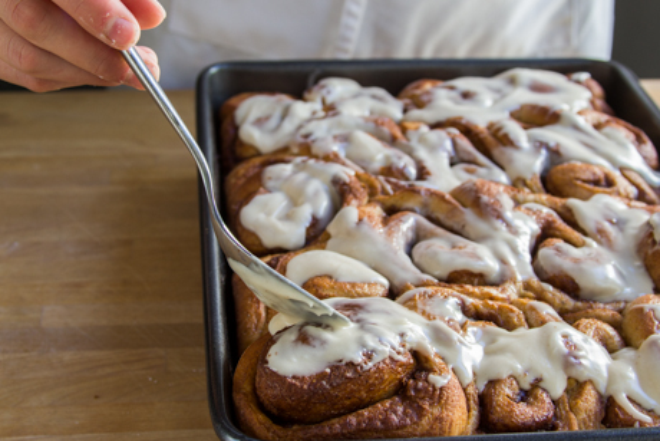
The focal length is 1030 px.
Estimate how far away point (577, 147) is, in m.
0.634
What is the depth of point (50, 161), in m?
0.720
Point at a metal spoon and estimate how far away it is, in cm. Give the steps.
Position in the image: (228, 243)
Edge pixels: (122, 50), (306, 321)
Size in pixels = √((306 − 122)² + (321 − 50)²) = 328 px
Real size ≈ 15.5 cm
Distance = focal length × real size / size in pixels = 1030 × 15.5 / 328 = 48.7 cm
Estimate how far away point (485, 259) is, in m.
0.541
